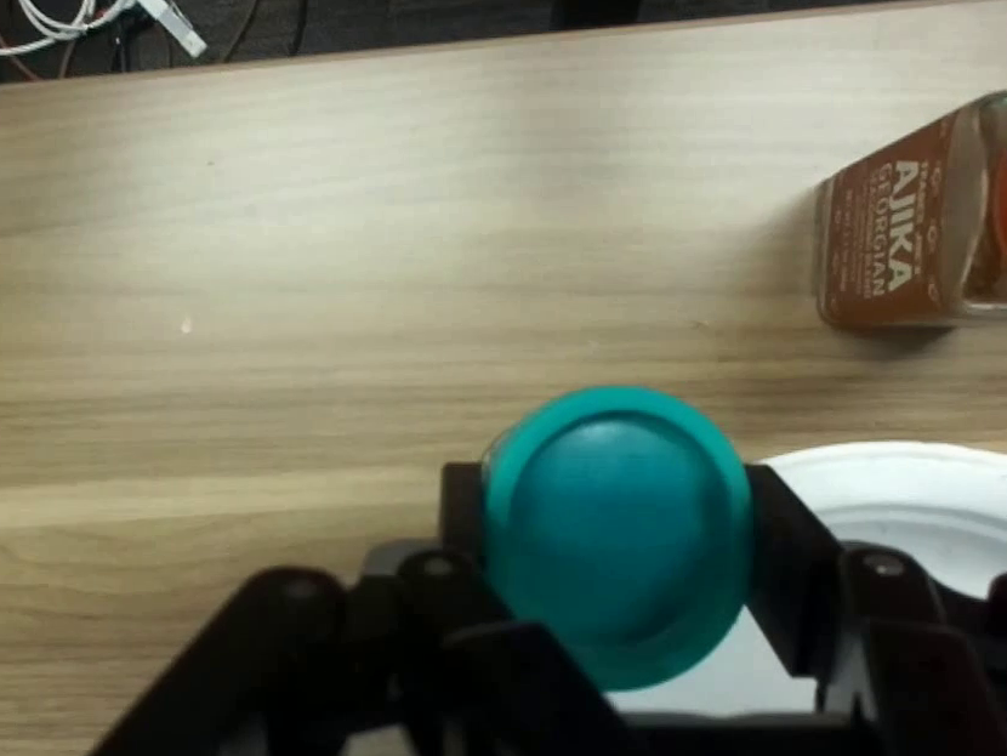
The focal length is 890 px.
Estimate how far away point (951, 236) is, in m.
0.17
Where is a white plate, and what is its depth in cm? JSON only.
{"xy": [984, 513], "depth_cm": 21.3}
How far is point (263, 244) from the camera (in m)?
0.26
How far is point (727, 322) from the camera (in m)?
0.25
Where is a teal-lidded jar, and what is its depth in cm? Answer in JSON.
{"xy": [618, 546], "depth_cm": 15.6}
